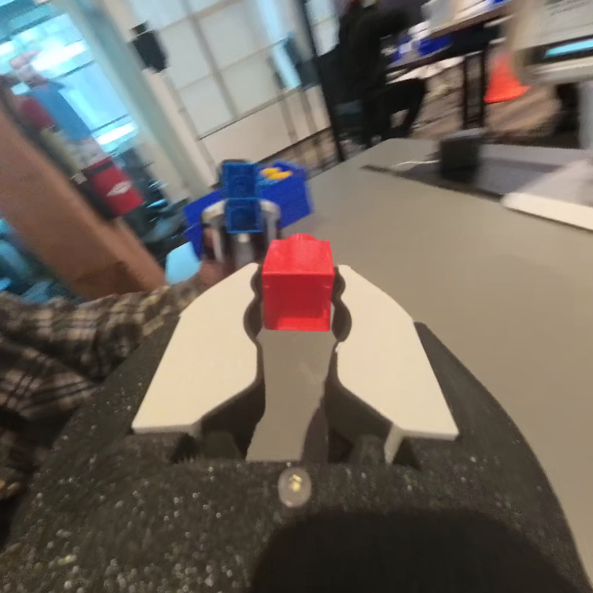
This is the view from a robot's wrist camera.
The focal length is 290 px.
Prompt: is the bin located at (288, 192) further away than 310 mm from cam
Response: Yes

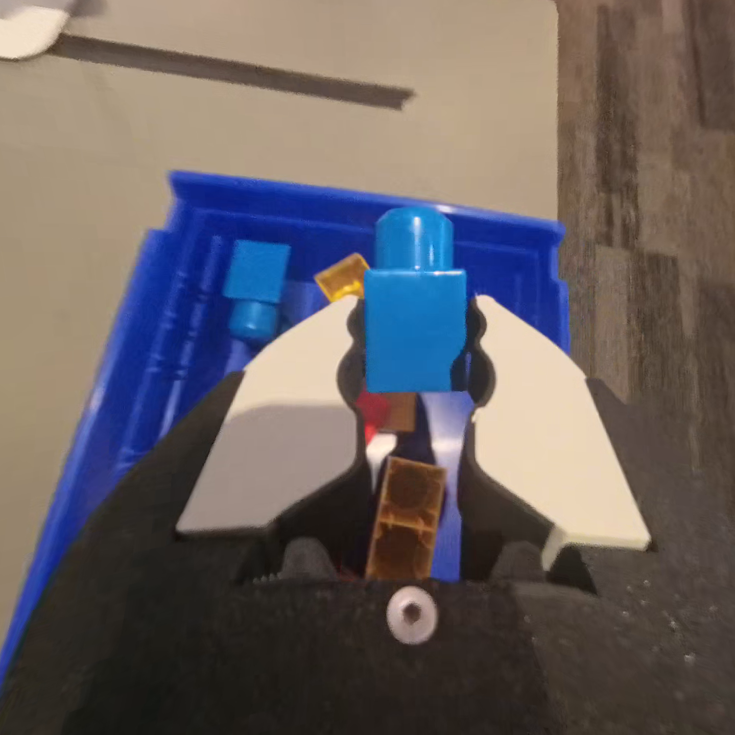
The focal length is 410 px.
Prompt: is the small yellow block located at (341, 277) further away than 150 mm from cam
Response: Yes

